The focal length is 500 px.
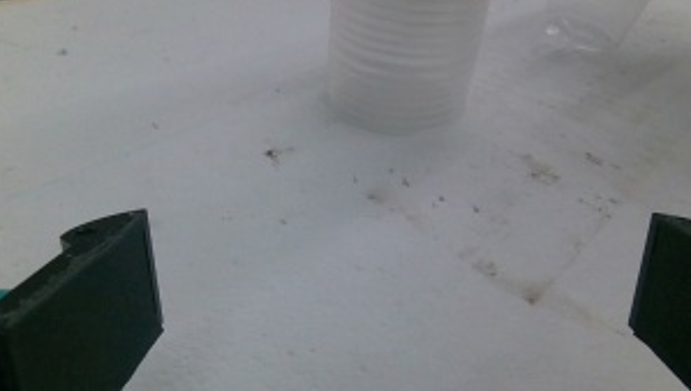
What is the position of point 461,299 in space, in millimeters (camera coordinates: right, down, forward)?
(37, 34, 159)

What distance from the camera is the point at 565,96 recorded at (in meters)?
0.282

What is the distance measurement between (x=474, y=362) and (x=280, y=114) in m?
0.151

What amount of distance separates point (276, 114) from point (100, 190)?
0.088 m

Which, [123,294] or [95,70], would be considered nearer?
[123,294]

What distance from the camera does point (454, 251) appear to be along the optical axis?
177mm

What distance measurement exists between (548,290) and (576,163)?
8.7cm

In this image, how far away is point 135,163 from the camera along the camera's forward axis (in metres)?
0.207

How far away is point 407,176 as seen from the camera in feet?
0.693

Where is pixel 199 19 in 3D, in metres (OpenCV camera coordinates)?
(-0.094, -0.113, 0.332)

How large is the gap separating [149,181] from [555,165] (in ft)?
0.570

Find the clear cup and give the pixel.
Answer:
(599, 5)

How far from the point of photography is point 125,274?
0.271 ft

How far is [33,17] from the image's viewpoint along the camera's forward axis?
316mm

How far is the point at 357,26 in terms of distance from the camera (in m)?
0.216

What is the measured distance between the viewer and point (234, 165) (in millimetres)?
209

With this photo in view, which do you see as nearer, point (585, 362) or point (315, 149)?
point (585, 362)

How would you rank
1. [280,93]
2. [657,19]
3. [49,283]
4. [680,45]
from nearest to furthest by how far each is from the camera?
[49,283]
[280,93]
[680,45]
[657,19]
